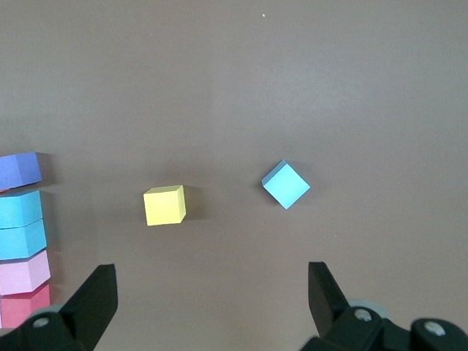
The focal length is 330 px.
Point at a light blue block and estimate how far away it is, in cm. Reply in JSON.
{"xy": [16, 210], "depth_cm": 60.4}
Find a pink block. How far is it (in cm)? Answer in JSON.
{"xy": [19, 275], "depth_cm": 61.2}
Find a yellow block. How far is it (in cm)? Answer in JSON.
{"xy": [163, 201], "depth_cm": 59.1}
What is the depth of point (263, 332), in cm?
66.9
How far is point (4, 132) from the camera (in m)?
0.654
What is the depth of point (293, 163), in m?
0.635
